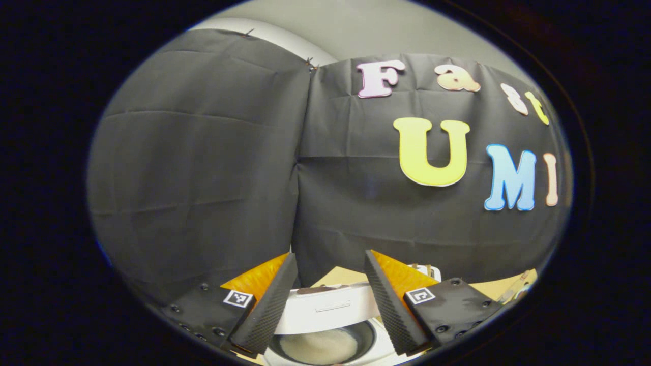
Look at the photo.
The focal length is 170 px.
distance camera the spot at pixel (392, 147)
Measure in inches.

25.6 in

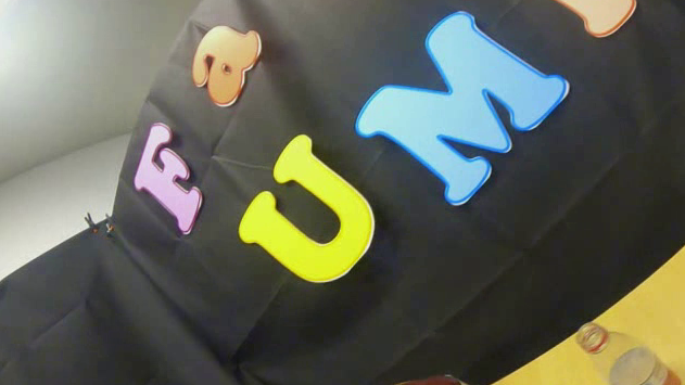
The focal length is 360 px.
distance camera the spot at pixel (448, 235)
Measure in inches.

26.2 in

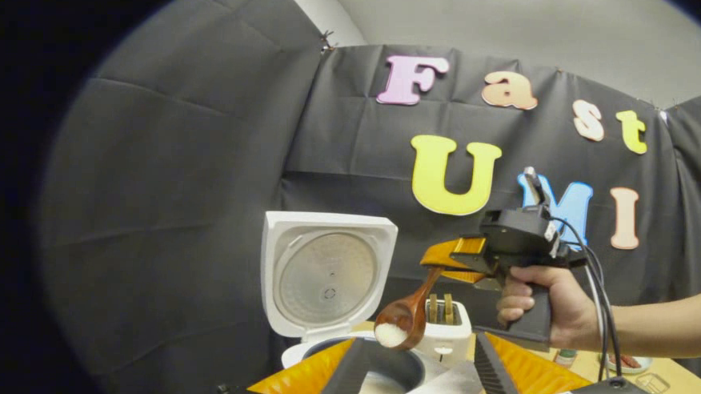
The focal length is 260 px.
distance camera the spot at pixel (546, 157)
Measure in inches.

32.8 in

